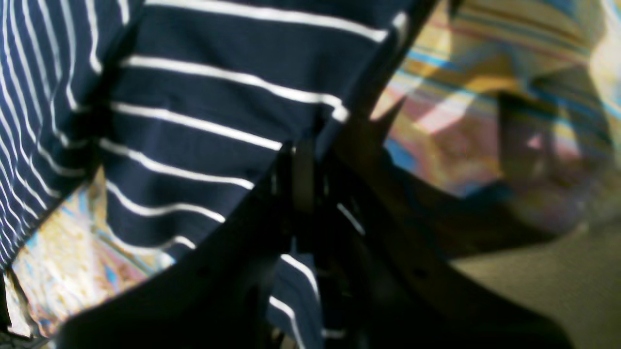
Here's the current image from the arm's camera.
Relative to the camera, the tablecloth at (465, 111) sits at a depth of 9.2 centimeters.
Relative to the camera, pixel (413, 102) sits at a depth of 9.8 centimeters.
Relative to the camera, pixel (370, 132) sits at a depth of 9.8 centimeters.
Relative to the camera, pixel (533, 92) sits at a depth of 8.4 centimeters.
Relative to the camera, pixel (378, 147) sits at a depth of 9.9 centimeters.
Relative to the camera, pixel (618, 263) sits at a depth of 8.8 centimeters.
